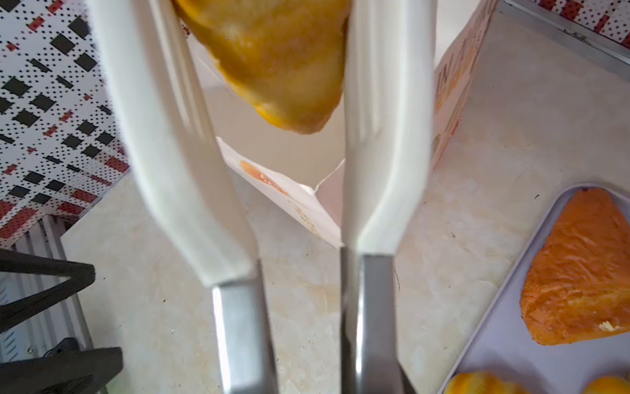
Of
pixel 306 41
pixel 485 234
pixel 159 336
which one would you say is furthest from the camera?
pixel 159 336

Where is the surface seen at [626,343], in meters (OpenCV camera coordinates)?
(0.275, 0.120, 0.293)

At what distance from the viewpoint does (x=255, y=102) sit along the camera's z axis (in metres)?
0.092

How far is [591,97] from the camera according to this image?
36.2cm

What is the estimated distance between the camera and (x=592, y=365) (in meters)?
0.295

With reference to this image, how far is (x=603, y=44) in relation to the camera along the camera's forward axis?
0.390 m

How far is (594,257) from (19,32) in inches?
25.62

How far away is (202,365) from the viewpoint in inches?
15.92

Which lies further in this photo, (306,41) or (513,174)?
(513,174)

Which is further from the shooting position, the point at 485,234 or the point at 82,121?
the point at 82,121

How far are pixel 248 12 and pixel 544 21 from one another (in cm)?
49.9

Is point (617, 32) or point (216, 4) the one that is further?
point (617, 32)

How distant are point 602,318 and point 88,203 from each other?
747mm

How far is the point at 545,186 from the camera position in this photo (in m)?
0.350

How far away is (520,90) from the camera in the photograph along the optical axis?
1.270 ft

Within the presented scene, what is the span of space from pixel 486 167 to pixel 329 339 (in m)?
0.257

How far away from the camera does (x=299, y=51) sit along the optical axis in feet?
0.263

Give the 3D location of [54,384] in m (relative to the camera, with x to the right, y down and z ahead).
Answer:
(-0.134, 0.089, 0.170)

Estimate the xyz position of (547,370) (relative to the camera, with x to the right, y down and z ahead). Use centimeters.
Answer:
(21.3, 14.7, 30.4)

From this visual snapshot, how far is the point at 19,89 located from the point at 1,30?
0.242 ft

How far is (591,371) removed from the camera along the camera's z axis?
29.5cm

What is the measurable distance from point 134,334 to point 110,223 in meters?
0.172

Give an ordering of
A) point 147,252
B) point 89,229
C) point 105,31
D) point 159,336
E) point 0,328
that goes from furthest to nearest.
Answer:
point 89,229
point 147,252
point 159,336
point 0,328
point 105,31
